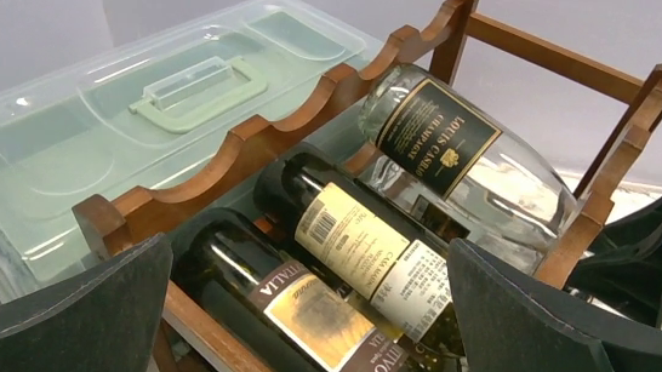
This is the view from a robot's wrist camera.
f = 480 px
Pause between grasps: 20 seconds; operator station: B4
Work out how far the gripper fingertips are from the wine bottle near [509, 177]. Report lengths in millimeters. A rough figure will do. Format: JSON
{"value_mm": 259}
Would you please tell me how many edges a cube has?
Twelve edges
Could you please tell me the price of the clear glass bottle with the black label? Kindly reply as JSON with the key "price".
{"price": "cannot be determined from the photo"}
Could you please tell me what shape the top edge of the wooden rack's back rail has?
Wavy, with scooped curves
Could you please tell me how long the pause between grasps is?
The pause between grasps is 20 seconds.
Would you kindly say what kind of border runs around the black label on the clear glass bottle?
A thin gold-coloured line
